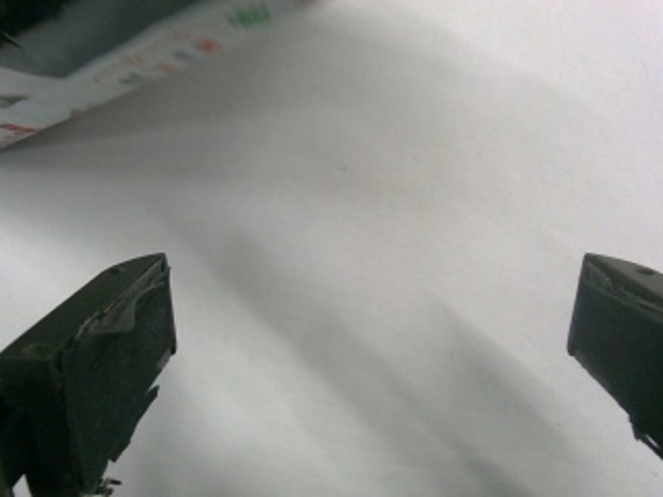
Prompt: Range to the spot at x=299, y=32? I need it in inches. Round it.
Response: It's 8 in away.

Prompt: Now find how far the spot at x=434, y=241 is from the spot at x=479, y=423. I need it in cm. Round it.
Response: It's about 6 cm.

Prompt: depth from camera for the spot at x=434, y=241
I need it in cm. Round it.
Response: The camera is 15 cm from the spot at x=434, y=241.

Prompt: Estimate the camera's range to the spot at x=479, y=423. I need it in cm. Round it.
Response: Approximately 12 cm.

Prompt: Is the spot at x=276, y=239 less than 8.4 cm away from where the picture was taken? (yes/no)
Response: no

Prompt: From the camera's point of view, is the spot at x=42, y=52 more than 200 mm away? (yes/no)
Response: no

